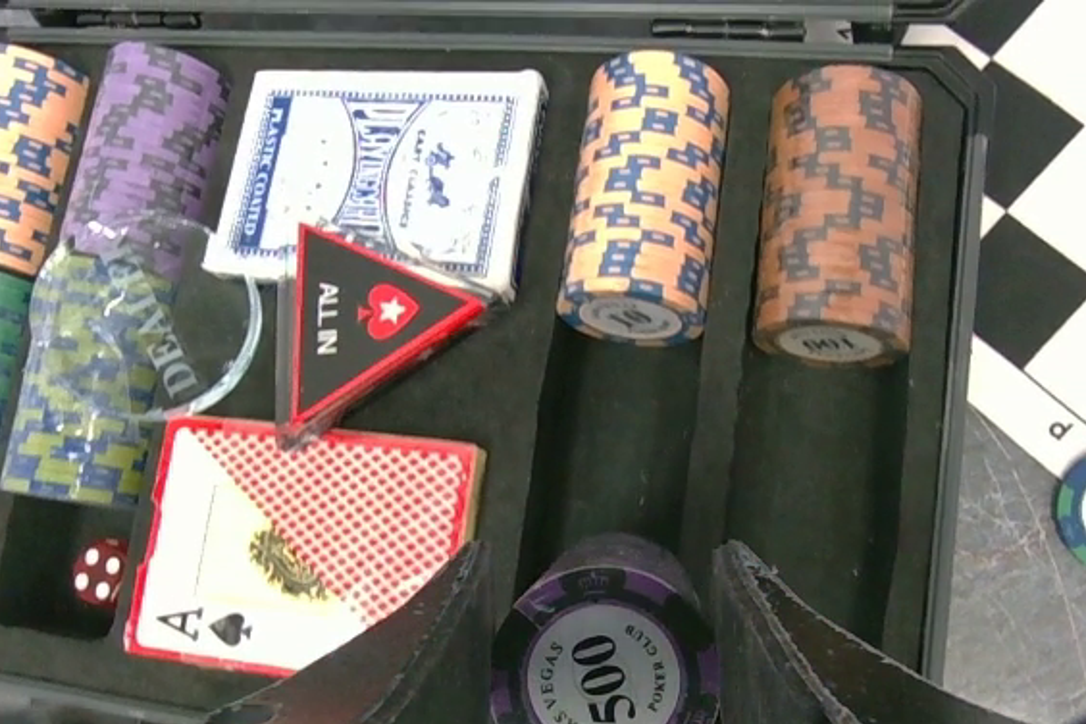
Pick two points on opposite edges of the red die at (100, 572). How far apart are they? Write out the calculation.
True size ≈ 1.8 cm
Edges: (100, 542), (100, 603)
Apparent size = 603 − 542 = 61 px
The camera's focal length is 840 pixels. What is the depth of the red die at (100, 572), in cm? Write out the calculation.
Distance = focal length × true size ÷ apparent size = 840 × 1.8 ÷ 61 = 24.8 cm
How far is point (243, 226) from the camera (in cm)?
23.8
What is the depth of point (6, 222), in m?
0.249
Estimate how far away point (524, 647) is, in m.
0.127
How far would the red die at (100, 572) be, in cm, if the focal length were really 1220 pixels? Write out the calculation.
Distance = focal length × true size ÷ apparent size = 1220 × 1.8 ÷ 61 = 36.0 cm
